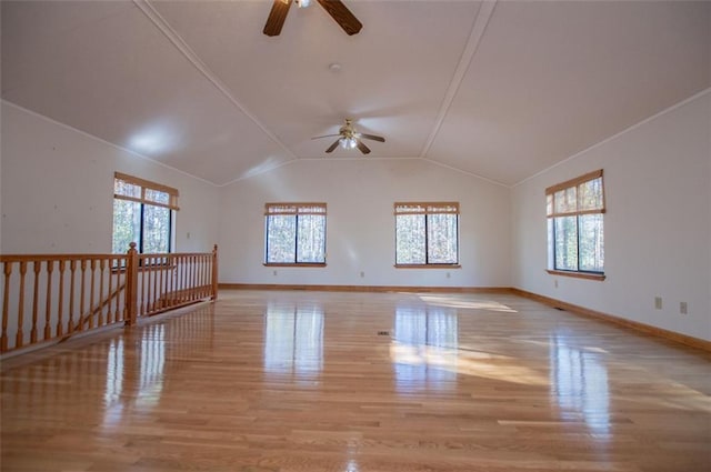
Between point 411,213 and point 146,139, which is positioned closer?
point 146,139

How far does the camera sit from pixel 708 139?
3.16 metres

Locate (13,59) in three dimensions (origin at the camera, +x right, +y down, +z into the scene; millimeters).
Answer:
(-3152, -1630, 3064)

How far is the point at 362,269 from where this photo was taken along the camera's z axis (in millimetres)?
7930

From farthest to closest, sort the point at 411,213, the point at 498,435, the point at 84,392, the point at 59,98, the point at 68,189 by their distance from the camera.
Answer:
the point at 411,213 → the point at 68,189 → the point at 59,98 → the point at 84,392 → the point at 498,435

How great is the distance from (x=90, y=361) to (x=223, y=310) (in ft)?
7.87

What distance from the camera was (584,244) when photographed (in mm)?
5145

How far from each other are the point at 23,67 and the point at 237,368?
138 inches

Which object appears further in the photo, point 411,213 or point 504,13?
point 411,213

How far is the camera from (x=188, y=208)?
7105mm

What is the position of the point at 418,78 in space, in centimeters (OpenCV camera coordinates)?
(77, -194, 408)

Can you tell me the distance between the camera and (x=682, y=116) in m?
3.42

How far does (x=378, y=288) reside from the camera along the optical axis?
7.86 metres

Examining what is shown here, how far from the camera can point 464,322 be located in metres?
4.48

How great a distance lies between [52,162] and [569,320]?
7082mm

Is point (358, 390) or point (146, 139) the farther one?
point (146, 139)

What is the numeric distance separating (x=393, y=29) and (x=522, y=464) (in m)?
3.51

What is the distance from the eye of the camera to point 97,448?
1641 mm

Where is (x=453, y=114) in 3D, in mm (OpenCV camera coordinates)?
(1483, -1826, 5008)

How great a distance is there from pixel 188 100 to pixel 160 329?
2952 millimetres

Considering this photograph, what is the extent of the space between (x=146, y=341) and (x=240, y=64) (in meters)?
3.24

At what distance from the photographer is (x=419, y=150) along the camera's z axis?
7297 millimetres

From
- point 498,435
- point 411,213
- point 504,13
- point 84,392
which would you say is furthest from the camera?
point 411,213
